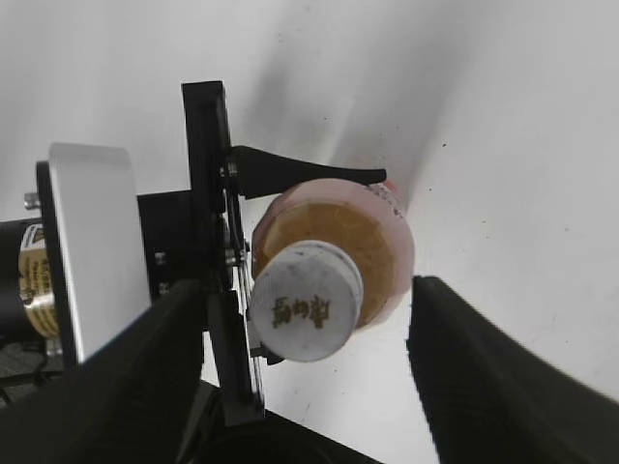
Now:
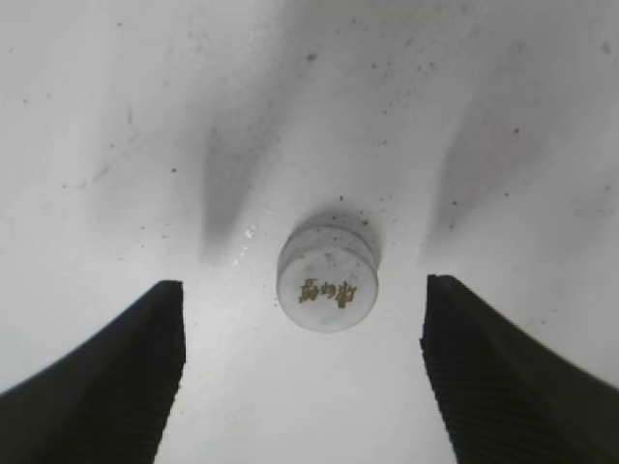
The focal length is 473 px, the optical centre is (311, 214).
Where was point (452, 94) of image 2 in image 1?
out of view
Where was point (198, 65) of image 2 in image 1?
[581, 308]
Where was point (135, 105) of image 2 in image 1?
[550, 319]
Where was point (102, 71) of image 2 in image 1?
[540, 305]
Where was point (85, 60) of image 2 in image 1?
[534, 300]
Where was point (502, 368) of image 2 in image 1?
on the gripper
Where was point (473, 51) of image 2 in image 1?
out of view
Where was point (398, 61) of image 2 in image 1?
out of view
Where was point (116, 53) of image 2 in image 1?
[548, 299]
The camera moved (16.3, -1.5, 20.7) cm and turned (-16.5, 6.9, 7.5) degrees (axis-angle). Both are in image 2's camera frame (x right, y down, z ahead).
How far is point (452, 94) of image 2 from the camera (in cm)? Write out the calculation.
Same point in image 1: out of view, so can't triangulate
Depth by eye: about 12.1 cm
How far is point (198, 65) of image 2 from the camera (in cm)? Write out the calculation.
Same point in image 1: (581, 308)
Lens distortion: small
With the camera's turn undone = (581, 308) rotated by (16.5, -6.9, -7.5) degrees = (509, 139)
Shift in x = 509 - 198 = 311 px
Pixels from centre = 509 - 311 = 198 px
Depth = (focal length * move right - pixels from centre * move ahead) / shift = (473 * 16.3 - 198 * 20.7) / 311 = (7709.9 - 4098.6) / 311 = 3611.3 / 311 = 11.6 cm
